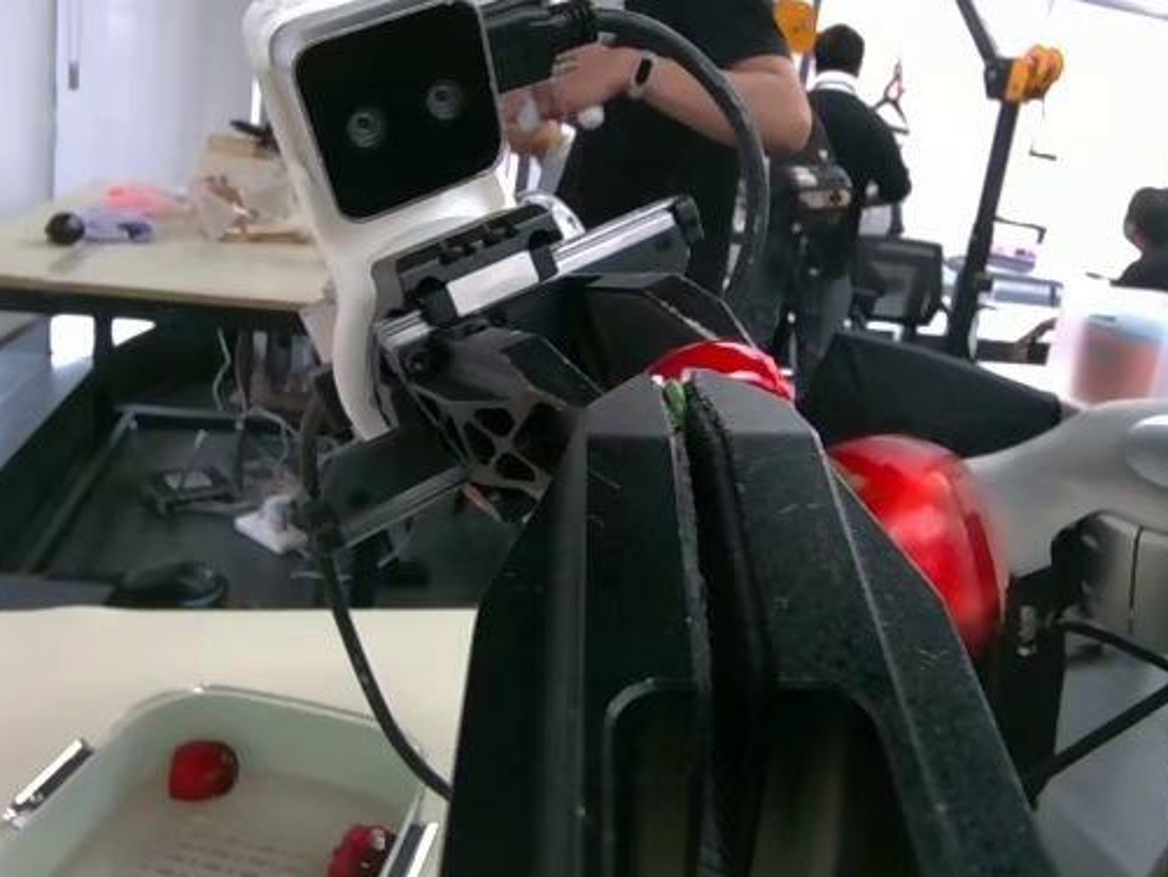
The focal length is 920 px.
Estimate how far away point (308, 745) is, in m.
0.445
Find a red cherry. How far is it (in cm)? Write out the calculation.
Location: (203, 766)
Endpoints: (171, 770), (236, 770)
Apparent span = 236 - 171 = 65 px
True span ≈ 2.9 cm
Depth = focal length * true span / apparent span = 920 * 2.9 / 65 = 41.0 cm
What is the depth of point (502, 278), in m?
0.188
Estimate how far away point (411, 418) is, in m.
0.192
